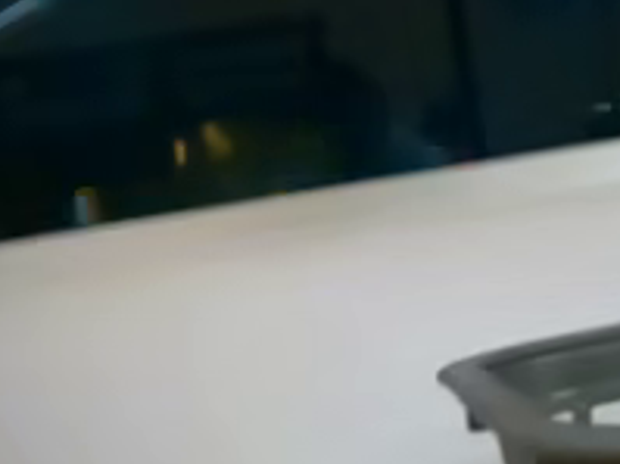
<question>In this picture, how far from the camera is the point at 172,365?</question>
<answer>634 mm</answer>
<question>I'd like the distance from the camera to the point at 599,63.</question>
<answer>660 mm</answer>
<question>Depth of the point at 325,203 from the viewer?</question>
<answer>635 mm</answer>
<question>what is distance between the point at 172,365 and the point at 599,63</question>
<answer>334 mm</answer>
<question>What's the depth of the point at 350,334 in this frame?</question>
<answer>629 mm</answer>
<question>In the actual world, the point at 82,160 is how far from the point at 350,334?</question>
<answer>199 mm</answer>
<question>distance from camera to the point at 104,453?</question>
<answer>634 mm</answer>
